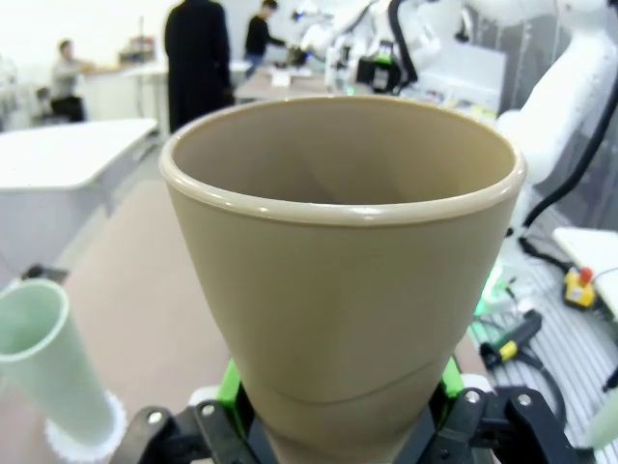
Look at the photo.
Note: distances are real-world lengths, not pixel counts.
The segment joining the point at (564, 111) and the point at (255, 373) has a length of 25 in.
In camera coordinates, the point at (255, 373) has a depth of 3 in.
Looking at the point at (564, 111) and the point at (288, 385), the one further back is the point at (564, 111).
